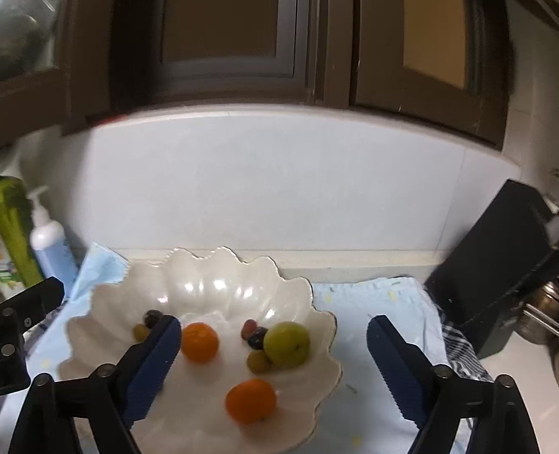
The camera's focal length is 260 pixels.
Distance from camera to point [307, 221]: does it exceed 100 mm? yes
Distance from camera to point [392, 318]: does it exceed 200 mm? yes
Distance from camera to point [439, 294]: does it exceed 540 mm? no
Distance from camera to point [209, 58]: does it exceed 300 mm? yes
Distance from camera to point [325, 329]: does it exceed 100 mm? yes
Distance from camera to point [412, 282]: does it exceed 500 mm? no
